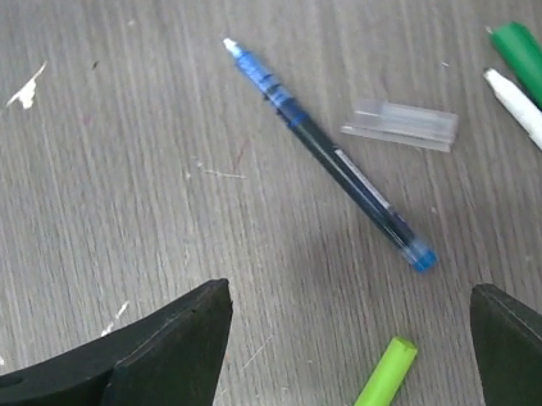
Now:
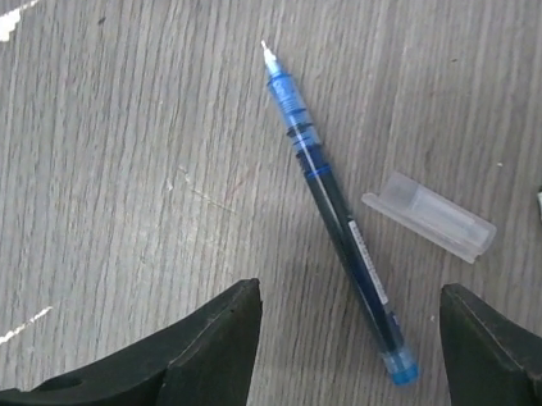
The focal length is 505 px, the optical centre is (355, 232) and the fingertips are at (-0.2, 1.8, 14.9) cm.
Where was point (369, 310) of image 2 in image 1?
[377, 218]
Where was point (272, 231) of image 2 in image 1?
[279, 182]
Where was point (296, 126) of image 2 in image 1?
[267, 89]
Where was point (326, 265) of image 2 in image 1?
[331, 195]
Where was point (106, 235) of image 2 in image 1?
[152, 230]
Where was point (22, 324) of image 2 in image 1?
[111, 322]
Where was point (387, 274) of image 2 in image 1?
[383, 185]
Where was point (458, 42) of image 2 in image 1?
out of view
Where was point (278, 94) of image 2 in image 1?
[245, 69]
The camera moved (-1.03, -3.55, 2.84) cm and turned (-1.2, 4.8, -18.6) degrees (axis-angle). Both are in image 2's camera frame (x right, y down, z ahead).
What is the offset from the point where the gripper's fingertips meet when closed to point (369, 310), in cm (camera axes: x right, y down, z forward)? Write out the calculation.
Match in image 1: (377, 218)
Lens distortion: small
With the camera's turn undone = (377, 218) rotated by (1.2, -4.8, 18.6) degrees = (340, 209)
Parallax in y = 209 - 310 = -101 px
Pixels from centre = 209 - 232 = -23 px
Depth = (focal length · move down - pixels from centre · move ahead) / parallax = (505 · (-3.55) - (-23) · 2.84) / (-101) = (-1792.75 - (-65.32)) / (-101) = -1727.43 / (-101) = 17.1 cm
Right of the camera = (x - centre x) · depth / focal length = (369 - 355) · 17.1 / 505 = 0.5 cm
Down from the camera = (y - centre y) · depth / focal length = (310 - 232) · 17.1 / 505 = 2.6 cm
From the fingertips = (right, down, depth) - fingertips = (0.5, 2.6, 17.1) - (-0.2, 1.8, 14.9) = (0.7, 0.8, 2.2) cm
Is that point where the fingertips would close? no
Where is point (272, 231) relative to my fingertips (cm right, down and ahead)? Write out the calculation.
Match in image 1: (279, 182)
Lens distortion: small
With the camera's turn undone = (279, 182) rotated by (1.2, -4.8, 18.6) degrees = (258, 142)
Parallax in y = 142 - 231 = -89 px
Pixels from centre = 142 - 232 = -90 px
Depth = (focal length · move down - pixels from centre · move ahead) / parallax = (505 · (-3.55) - (-90) · 2.84) / (-89) = (-1792.75 - (-255.6)) / (-89) = -1537.15 / (-89) = 17.3 cm
Right of the camera = (x - centre x) · depth / focal length = (272 - 355) · 17.3 / 505 = -2.8 cm
Down from the camera = (y - centre y) · depth / focal length = (231 - 232) · 17.3 / 505 = 0.0 cm
From the fingertips = (right, down, depth) - fingertips = (-2.8, 0.0, 17.3) - (-0.2, 1.8, 14.9) = (-2.6, -1.8, 2.4) cm
Is that point where the fingertips would close? no
